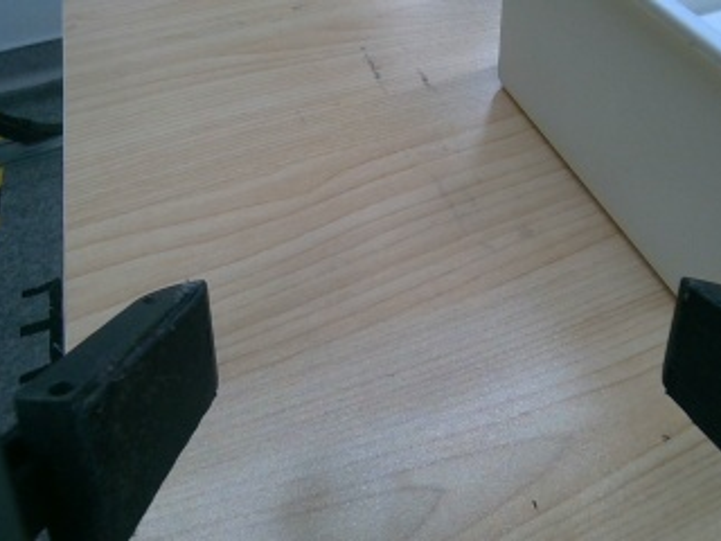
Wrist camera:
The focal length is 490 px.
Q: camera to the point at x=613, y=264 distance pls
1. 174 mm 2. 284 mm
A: 1
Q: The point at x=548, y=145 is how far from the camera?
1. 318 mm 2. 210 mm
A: 2
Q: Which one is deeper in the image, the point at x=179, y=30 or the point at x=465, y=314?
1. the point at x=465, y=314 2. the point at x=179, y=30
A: 2
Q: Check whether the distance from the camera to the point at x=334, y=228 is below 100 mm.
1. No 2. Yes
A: 1
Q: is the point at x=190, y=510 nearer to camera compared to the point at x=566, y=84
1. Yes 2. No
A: 1
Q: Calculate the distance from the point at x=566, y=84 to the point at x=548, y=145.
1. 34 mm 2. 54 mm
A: 1
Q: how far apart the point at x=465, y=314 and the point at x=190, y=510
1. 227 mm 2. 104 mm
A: 2
